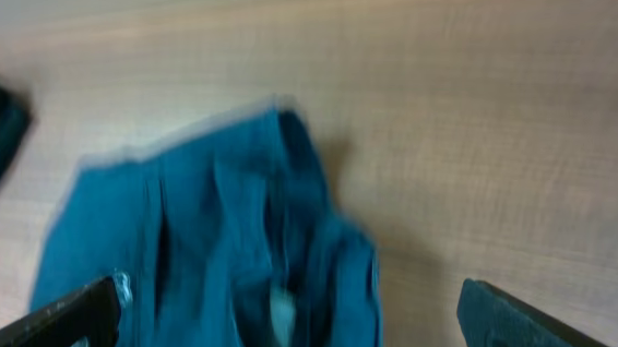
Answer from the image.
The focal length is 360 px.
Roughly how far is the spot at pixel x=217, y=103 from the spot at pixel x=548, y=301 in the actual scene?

roughly 290 millimeters

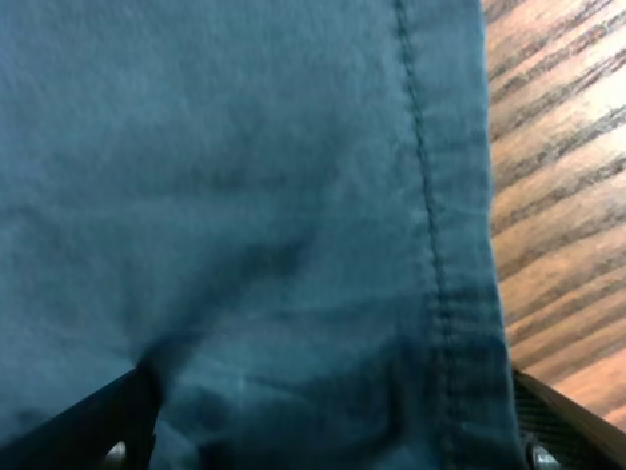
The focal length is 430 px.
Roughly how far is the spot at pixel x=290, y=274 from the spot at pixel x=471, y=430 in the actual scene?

roughly 50 millimeters

